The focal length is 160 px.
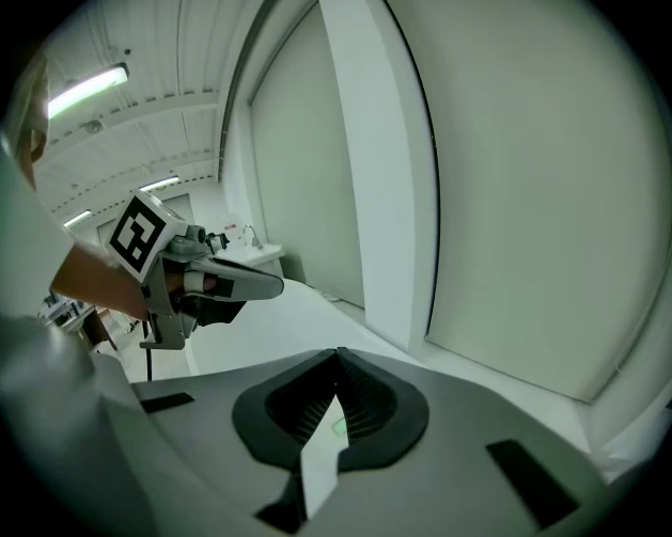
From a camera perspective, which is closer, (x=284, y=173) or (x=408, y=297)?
(x=408, y=297)

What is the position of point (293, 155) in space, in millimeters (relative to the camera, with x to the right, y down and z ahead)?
(-290, -767, 942)

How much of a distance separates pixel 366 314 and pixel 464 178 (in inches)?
22.81

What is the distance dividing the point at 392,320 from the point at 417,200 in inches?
15.69

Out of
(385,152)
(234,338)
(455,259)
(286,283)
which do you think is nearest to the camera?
(385,152)

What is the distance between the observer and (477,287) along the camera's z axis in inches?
16.28

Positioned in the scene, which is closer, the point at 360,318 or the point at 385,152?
the point at 385,152

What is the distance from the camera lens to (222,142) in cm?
214.1

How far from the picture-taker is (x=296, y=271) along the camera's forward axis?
1.47 metres

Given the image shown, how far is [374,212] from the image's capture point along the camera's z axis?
0.46 meters

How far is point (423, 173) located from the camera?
369mm

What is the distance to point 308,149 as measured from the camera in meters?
0.81

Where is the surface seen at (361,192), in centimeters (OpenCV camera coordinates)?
(7.9, -23.6, 47.0)

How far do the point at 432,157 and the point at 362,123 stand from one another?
0.23 m

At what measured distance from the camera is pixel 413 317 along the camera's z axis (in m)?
0.49

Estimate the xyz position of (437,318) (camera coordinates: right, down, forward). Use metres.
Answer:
(0.399, 0.199, 0.559)

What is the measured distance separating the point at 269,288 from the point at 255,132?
6.715 feet

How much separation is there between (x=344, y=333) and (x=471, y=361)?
55.0 cm

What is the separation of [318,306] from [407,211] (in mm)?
624

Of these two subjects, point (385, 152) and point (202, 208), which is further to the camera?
point (202, 208)

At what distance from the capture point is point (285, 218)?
131.0 cm

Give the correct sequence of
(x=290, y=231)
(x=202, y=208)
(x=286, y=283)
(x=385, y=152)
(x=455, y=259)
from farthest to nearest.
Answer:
(x=202, y=208) > (x=290, y=231) > (x=286, y=283) > (x=455, y=259) > (x=385, y=152)

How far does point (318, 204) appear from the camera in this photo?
0.90 meters
